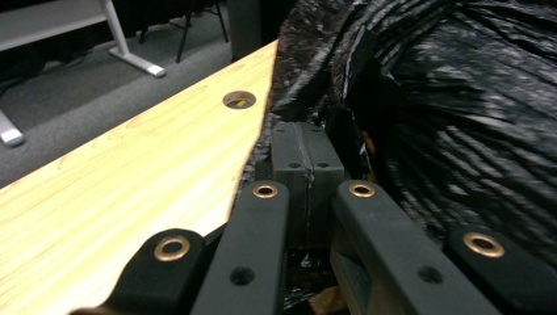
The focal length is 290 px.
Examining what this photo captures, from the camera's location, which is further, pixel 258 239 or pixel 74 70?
pixel 74 70

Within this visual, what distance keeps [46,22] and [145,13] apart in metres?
0.630

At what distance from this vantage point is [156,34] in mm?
2078

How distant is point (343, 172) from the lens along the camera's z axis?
88mm

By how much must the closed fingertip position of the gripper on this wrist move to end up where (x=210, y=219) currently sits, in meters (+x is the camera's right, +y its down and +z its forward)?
(-0.071, 0.065, 0.171)

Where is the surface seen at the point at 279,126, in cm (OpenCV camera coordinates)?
(0.0, -1.4, 13.0)

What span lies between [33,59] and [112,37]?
0.479 meters

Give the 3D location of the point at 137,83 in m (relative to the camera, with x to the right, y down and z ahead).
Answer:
(-0.804, -0.424, 1.614)

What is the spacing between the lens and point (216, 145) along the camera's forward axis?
35.7cm

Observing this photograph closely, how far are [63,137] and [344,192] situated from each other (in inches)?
61.67

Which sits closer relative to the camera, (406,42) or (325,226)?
(325,226)

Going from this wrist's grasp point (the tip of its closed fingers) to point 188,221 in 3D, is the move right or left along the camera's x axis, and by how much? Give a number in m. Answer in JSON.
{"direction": "left", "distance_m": 0.092}

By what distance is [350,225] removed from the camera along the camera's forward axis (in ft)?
0.232

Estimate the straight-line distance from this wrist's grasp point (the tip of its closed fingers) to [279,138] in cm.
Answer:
0.7

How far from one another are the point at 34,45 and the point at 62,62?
15.7cm

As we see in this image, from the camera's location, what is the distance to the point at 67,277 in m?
0.235

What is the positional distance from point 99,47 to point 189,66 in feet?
2.265

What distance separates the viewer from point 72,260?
246mm

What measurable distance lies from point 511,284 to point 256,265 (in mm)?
46

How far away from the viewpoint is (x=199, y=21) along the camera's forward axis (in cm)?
228.7

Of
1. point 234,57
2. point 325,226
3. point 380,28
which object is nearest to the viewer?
point 325,226

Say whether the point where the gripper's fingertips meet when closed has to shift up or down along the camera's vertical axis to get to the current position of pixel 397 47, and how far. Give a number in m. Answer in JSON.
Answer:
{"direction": "up", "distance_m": 0.050}

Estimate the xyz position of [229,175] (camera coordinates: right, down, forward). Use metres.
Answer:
(-0.056, 0.020, 0.322)

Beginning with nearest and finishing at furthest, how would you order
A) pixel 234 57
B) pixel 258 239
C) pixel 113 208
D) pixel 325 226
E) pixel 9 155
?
pixel 258 239, pixel 325 226, pixel 113 208, pixel 9 155, pixel 234 57

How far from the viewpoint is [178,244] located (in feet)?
0.204

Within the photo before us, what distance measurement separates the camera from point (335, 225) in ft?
0.272

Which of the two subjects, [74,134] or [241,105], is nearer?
[241,105]
